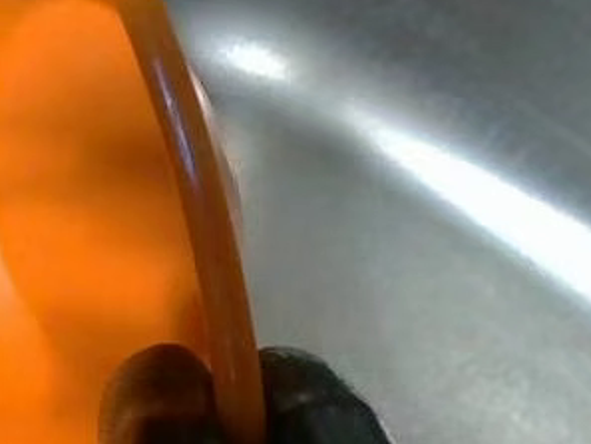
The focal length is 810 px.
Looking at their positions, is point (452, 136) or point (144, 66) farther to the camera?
point (452, 136)

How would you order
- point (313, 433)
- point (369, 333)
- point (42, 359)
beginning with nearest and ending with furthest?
point (313, 433) < point (42, 359) < point (369, 333)

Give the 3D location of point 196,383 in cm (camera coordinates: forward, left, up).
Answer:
(7.8, 1.0, -1.6)

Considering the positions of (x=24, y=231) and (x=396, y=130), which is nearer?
(x=24, y=231)

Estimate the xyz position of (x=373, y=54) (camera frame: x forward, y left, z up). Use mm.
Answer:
(311, -27, 61)

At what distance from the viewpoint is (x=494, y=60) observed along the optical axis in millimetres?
294

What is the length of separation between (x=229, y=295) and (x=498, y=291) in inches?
9.45

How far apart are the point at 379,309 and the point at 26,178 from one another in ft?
0.57

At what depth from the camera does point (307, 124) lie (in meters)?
0.32

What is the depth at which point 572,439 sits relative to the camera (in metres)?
0.28

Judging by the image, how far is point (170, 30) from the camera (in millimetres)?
71

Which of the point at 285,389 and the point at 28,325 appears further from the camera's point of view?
the point at 28,325

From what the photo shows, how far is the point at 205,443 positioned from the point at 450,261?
243 millimetres

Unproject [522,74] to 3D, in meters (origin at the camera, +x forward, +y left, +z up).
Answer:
(0.292, -0.075, 0.049)

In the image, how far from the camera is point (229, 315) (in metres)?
0.07

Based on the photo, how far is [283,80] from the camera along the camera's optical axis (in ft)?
1.05

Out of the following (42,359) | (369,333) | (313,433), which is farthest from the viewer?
(369,333)

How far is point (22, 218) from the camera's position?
0.15 meters

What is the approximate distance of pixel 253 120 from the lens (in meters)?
0.32

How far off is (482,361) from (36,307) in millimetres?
185

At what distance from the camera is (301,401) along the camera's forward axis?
0.07 m

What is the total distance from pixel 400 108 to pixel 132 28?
249 millimetres

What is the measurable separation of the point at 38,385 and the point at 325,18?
205mm
